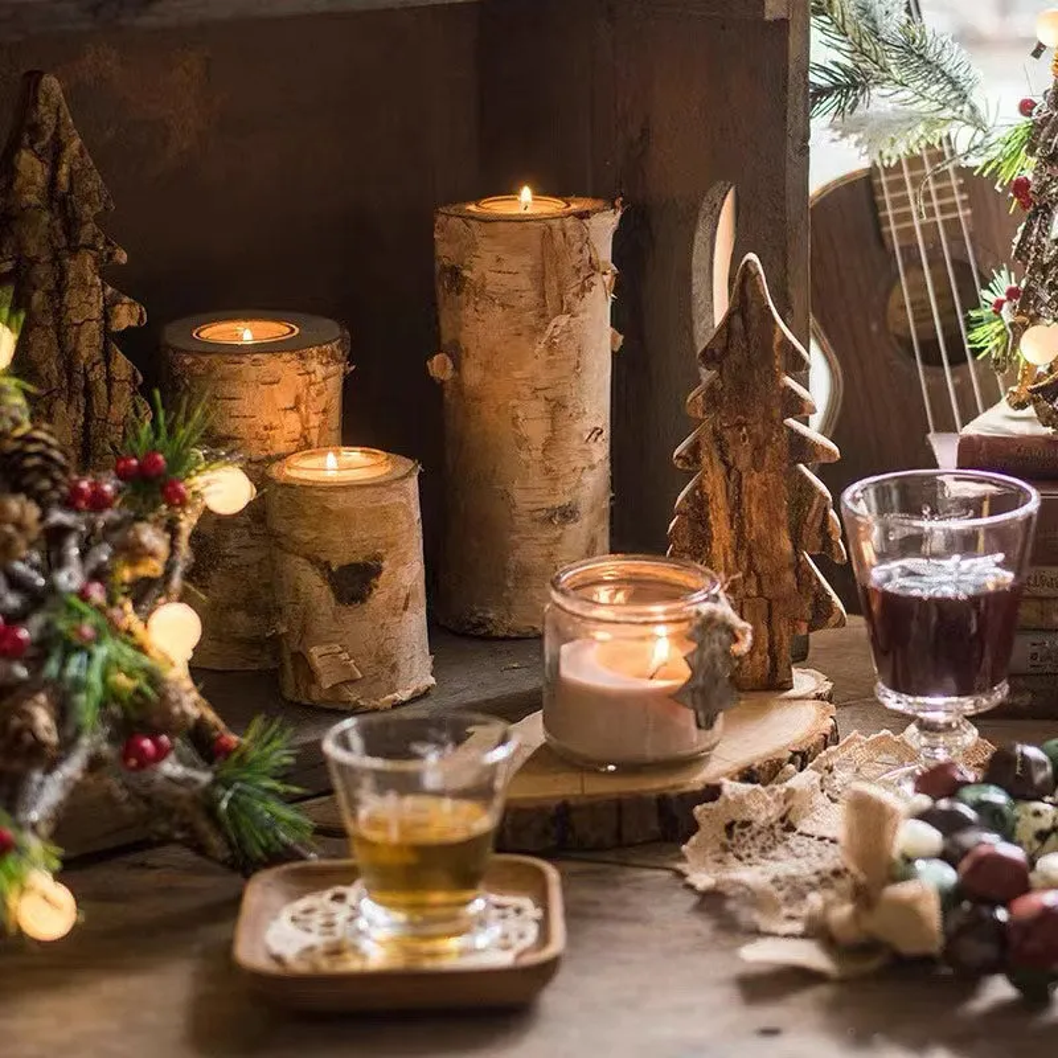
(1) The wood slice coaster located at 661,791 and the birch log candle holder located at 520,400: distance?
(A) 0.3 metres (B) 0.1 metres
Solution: (A)
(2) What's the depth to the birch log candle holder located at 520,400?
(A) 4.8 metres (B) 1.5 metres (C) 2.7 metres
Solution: (B)
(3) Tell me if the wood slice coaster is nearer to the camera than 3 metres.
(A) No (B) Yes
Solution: (B)
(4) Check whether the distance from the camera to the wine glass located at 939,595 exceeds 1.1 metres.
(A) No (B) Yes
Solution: (B)
